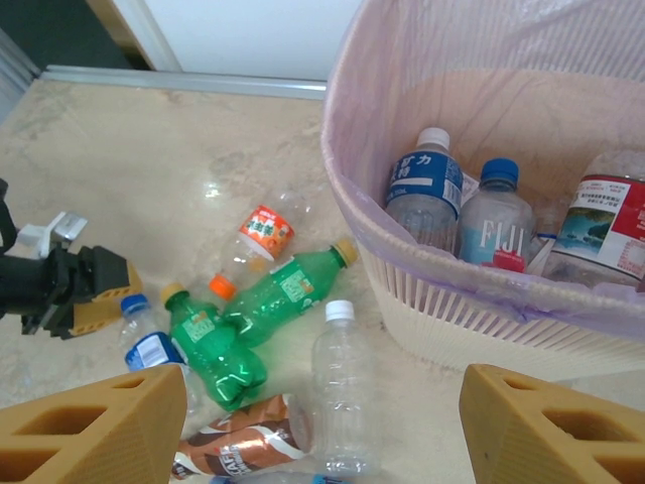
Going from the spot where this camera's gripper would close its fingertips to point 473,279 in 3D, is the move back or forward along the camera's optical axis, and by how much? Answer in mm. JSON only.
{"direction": "forward", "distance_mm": 68}

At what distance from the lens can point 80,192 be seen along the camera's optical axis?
0.614 metres

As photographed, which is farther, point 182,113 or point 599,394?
point 182,113

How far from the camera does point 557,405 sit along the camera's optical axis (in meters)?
0.071

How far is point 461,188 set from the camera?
345 mm

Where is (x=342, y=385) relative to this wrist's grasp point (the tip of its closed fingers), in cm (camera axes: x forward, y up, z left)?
(28.8, -10.7, -2.0)

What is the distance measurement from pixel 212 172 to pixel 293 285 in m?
0.258

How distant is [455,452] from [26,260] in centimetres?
45.7

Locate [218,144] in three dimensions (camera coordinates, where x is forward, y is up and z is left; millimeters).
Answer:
(613, 147, 158)

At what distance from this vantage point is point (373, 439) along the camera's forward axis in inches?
14.88

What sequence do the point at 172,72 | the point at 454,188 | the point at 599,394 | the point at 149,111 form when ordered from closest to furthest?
the point at 454,188, the point at 599,394, the point at 149,111, the point at 172,72

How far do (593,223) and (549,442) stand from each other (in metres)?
0.290

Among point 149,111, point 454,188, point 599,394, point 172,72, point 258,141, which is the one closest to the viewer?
point 454,188

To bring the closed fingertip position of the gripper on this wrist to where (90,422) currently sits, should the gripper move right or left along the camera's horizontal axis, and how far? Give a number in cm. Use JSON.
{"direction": "left", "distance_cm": 4.3}

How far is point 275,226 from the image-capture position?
465 mm

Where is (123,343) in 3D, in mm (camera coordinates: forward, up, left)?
(469, -123, 234)

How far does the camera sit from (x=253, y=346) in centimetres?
43.2

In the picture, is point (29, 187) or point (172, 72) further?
point (172, 72)

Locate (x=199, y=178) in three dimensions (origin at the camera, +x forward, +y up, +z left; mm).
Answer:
(587, 90, 179)

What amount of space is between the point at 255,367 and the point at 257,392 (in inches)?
1.64

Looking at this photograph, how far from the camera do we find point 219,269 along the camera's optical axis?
1.688 feet

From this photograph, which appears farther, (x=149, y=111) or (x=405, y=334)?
(x=149, y=111)

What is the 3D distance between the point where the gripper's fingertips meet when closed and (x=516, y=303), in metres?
0.117

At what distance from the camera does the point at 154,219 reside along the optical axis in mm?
567

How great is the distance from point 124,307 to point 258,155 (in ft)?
0.905

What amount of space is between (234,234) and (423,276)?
393mm

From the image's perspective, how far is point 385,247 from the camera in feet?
0.572
